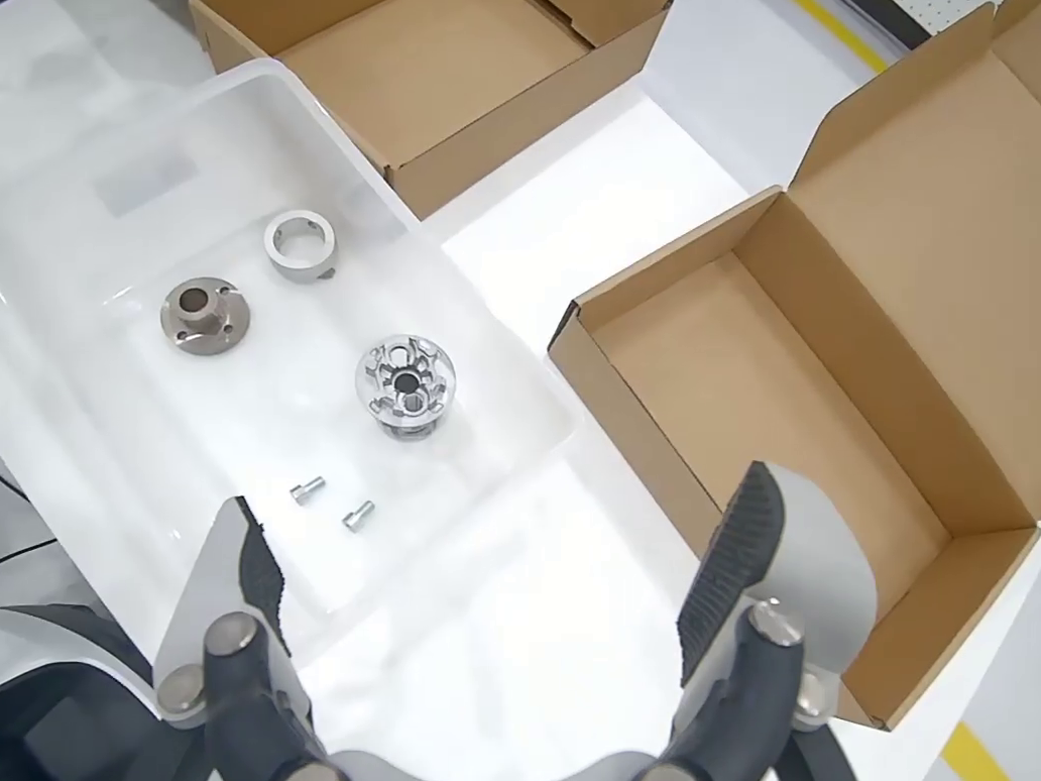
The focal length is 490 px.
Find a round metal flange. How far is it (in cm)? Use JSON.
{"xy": [203, 313], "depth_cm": 30.9}
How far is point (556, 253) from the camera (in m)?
0.388
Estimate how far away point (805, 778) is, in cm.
7.4
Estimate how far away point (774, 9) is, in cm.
128.3
